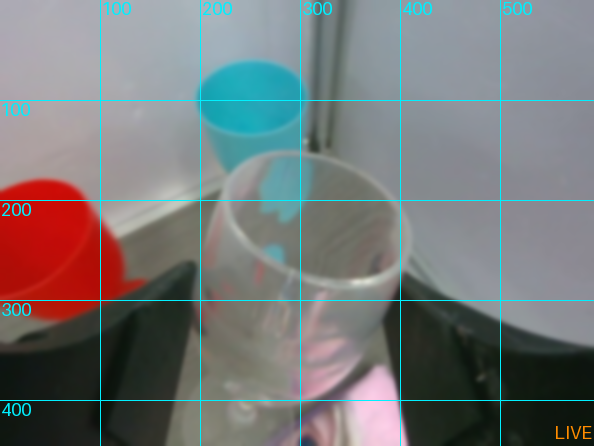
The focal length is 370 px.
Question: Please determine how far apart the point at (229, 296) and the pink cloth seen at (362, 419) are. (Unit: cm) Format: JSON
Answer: {"estimate_cm": 23.4}

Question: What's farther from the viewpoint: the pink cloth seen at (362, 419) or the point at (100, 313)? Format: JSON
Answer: {"estimate": "pink cloth seen at (362, 419)"}

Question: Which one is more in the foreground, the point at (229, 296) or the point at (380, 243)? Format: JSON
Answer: {"estimate": "point at (229, 296)"}

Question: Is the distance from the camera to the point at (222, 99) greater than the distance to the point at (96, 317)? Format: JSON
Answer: {"estimate": true}

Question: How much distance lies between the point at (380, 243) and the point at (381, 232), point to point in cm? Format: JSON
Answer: {"estimate_cm": 0.4}

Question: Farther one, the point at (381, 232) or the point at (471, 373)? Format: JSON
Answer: {"estimate": "point at (381, 232)"}

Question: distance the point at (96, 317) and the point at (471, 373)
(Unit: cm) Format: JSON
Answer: {"estimate_cm": 8.6}

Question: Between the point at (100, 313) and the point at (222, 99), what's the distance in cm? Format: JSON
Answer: {"estimate_cm": 23.6}

